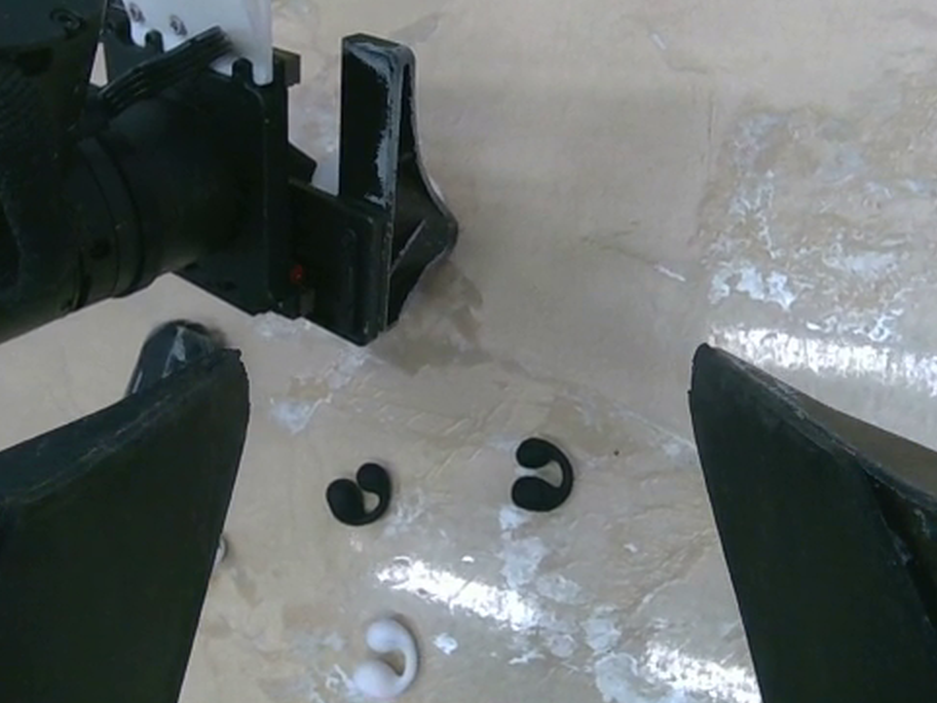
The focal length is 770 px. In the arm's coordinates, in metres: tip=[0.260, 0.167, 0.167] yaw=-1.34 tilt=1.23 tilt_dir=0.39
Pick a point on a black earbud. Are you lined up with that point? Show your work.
Black earbud: at (347, 505)
Spot straight below the gripper: (641, 440)
Error right in the image ≈ -0.119 m
Error up in the image ≈ -0.022 m
Image right, in the arm's axes = (cos(yaw), sin(yaw)) = (cos(-1.34), sin(-1.34)) = (0.229, -0.973)
Image up, in the arm's axes = (-sin(yaw), cos(yaw)) = (0.973, 0.229)
Move = error right × image right + error up × image up = -0.119 × (0.229, -0.973) + (-0.022) × (0.973, 0.229) = (-0.049, 0.111) m
Target = tip + move = (0.260, 0.167) + (-0.049, 0.111) = (0.211, 0.278) m
Distance to move = √((-0.049)² + 0.111²) = 0.121 m
Lined up (within 0.02 m)? 0.121 ≥ 0.02, so no
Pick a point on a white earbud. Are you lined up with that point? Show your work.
White earbud: at (376, 680)
Spot straight below the gripper: (641, 440)
Error right in the image ≈ -0.108 m
Error up in the image ≈ -0.088 m
Image right, in the arm's axes = (cos(yaw), sin(yaw)) = (cos(-1.34), sin(-1.34)) = (0.229, -0.973)
Image up, in the arm's axes = (-sin(yaw), cos(yaw)) = (0.973, 0.229)
Move = error right × image right + error up × image up = -0.108 × (0.229, -0.973) + (-0.088) × (0.973, 0.229) = (-0.110, 0.085) m
Target = tip + move = (0.260, 0.167) + (-0.110, 0.085) = (0.150, 0.252) m
Distance to move = √((-0.110)² + 0.085²) = 0.139 m
Lined up (within 0.02 m)? 0.139 ≥ 0.02, so no
